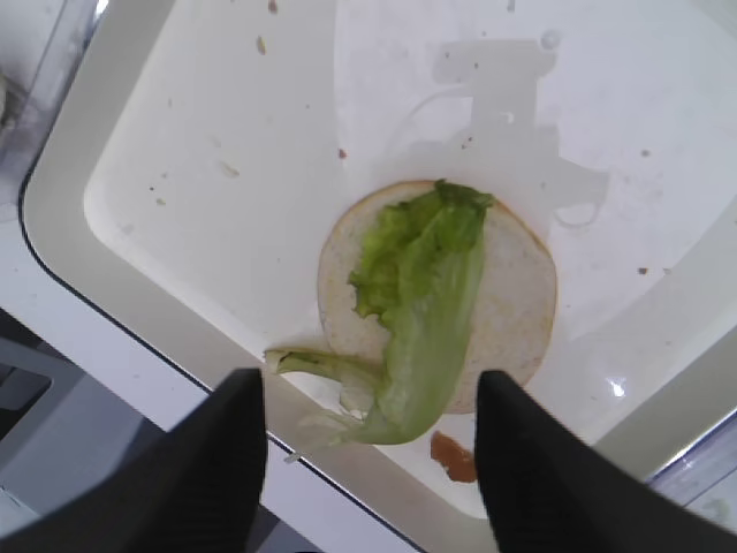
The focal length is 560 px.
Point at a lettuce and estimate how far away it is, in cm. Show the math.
Pixel: (416, 279)
Edges: (352, 273), (463, 362)
Apparent span = √((463 - 352)² + (362 - 273)²) = 142 px
Real span ≈ 5.0 cm
Distance from the camera = focal length × real span / apparent span = 560 × 5.0 / 142 = 19.7 cm
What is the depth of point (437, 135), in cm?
20.4
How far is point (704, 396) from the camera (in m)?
0.205
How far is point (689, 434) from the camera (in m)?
0.202
